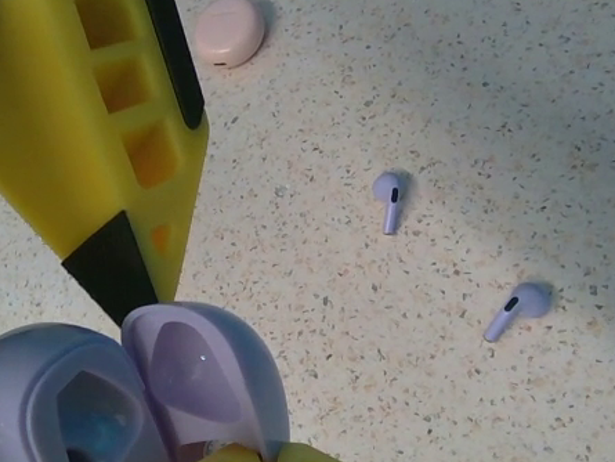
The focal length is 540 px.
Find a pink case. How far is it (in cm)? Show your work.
Pixel: (231, 29)
Edge pixels: (194, 31), (266, 31)
Size in pixels = 266 - 194 = 72 px
True size ≈ 4.8 cm
Distance = focal length · true size / size in pixels = 540 · 4.8 / 72 = 36.0 cm
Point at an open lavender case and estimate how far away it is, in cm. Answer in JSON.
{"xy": [57, 435], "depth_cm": 8.5}
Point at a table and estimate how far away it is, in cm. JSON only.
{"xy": [594, 101], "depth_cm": 26.3}
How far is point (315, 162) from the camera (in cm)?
31.3
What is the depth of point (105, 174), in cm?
8.9
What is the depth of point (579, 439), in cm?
22.6
